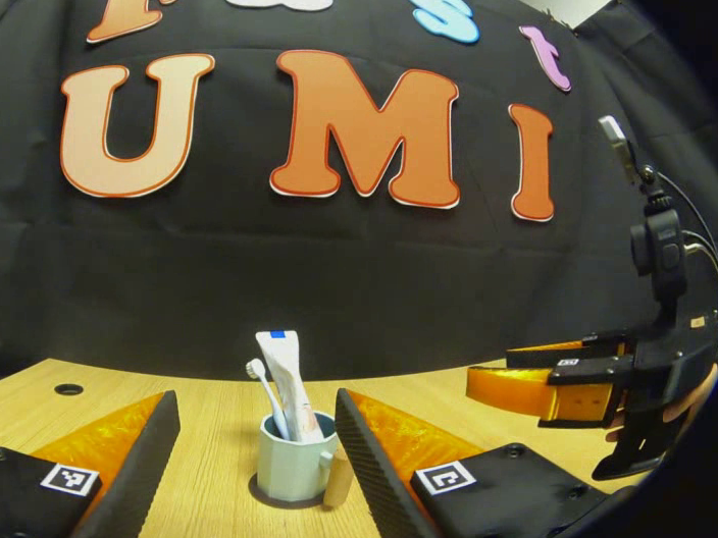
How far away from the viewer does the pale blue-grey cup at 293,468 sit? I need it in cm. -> Maybe 29.0 centimeters.
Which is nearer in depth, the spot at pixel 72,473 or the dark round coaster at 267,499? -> Pretty sure it's the spot at pixel 72,473.
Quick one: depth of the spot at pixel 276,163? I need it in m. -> I'd say 0.549 meters.
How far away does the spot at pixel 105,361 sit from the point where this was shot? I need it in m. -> Looks like 0.534 meters.
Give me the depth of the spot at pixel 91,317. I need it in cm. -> 49.7 centimeters, roughly.
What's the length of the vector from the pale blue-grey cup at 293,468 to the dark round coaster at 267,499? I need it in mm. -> My estimate is 90 millimeters.
